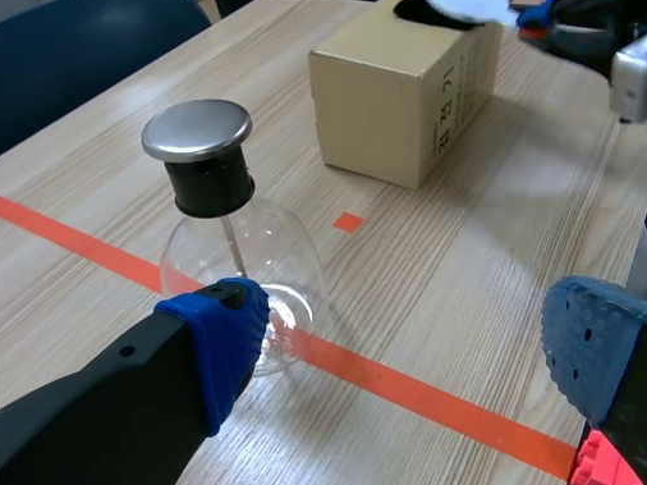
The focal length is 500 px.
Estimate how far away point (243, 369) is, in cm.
11.6
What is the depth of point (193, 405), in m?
0.101
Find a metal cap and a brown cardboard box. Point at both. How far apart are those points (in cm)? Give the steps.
Metal cap: at (196, 131), depth ≈ 22.2 cm
Brown cardboard box: at (400, 86), depth ≈ 36.3 cm
Gap across the image ≈ 12.5 cm
Depth gap = 36.3 − 22.2 = 14.1 cm
Total distance = √(gap across the image² + depth gap²) = √(12.5² + 14.1²) = 18.8 cm
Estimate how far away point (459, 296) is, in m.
0.343
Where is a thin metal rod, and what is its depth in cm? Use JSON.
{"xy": [224, 220], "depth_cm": 24.9}
